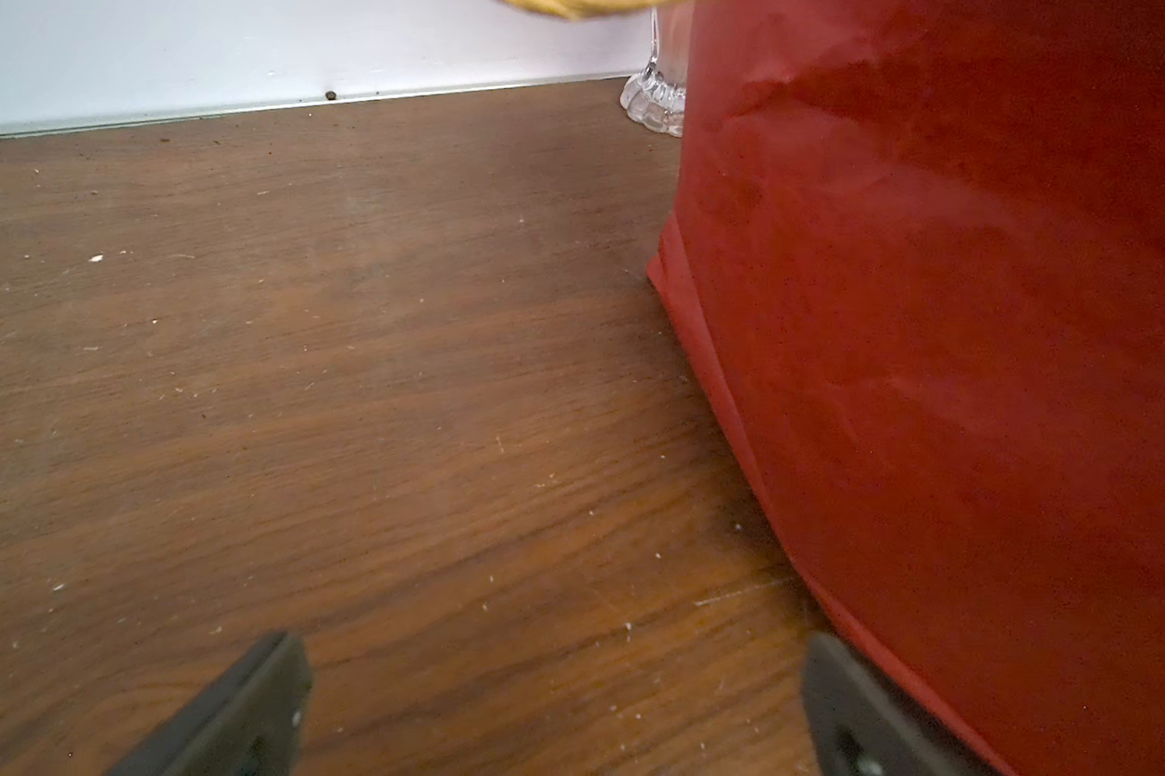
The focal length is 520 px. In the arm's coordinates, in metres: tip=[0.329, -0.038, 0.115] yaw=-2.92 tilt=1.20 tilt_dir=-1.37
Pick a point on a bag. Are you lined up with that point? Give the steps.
Bag: pixel (973, 325)
Spot straight below the gripper: (528, 717)
Error right in the image ≈ 0.092 m
Error up in the image ≈ 0.052 m
Image right, in the arm's axes = (cos(yaw), sin(yaw)) = (cos(-2.92), sin(-2.92)) = (-0.976, -0.220)
Image up, in the arm's axes = (-sin(yaw), cos(yaw)) = (0.220, -0.976)
Move = error right × image right + error up × image up = 0.092 × (-0.976, -0.220) + 0.052 × (0.220, -0.976) = (-0.078, -0.071) m
Goal = tip + move = (0.329, -0.038) + (-0.078, -0.071) = (0.251, -0.109) m
Length of the move = √((-0.078)² + (-0.071)²) = 0.105 m
Lined up (within 0.02 m)? 0.105 ≥ 0.02, so no
